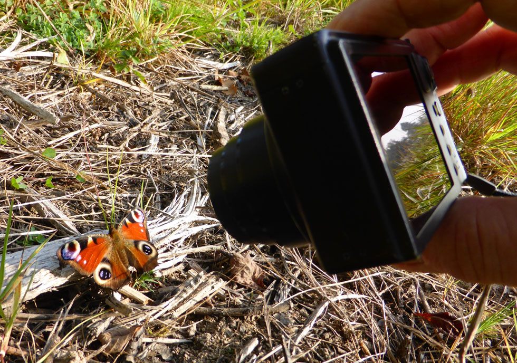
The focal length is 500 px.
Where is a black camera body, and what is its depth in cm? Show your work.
Position in the image: (332, 154)
Edge pixels: (300, 243), (374, 38)
Apparent span = sqrt((374 - 300)^2 + (243 - 38)^2) = 218 px
Actual span: about 7.0 cm
Distance = focal length * actual span / apparent span = 500 * 7.0 / 218 = 16.1 cm
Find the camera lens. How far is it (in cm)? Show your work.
Position in the image: (254, 189)
Edge pixels: (237, 136), (271, 243)
Apparent span = sqrt((271 - 237)^2 + (243 - 136)^2) = 112 px
Actual span: about 4.1 cm
Distance = focal length * actual span / apparent span = 500 * 4.1 / 112 = 18.3 cm
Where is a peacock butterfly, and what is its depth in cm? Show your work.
Position in the image: (113, 252)
Edge pixels: (61, 265), (152, 243)
Apparent span = sqrt((152 - 61)^2 + (265 - 243)^2) = 94 px
Actual span: about 5.0 cm
Distance = focal length * actual span / apparent span = 500 * 5.0 / 94 = 26.6 cm
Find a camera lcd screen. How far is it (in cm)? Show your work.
Position in the image: (403, 132)
Edge pixels: (376, 56), (430, 208)
Apparent span = sqrt((430 - 376)^2 + (208 - 56)^2) = 161 px
Actual span: about 6.8 cm
Distance = focal length * actual span / apparent span = 500 * 6.8 / 161 = 21.1 cm
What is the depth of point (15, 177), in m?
0.30
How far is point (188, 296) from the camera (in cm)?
27.8
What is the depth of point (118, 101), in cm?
38.2
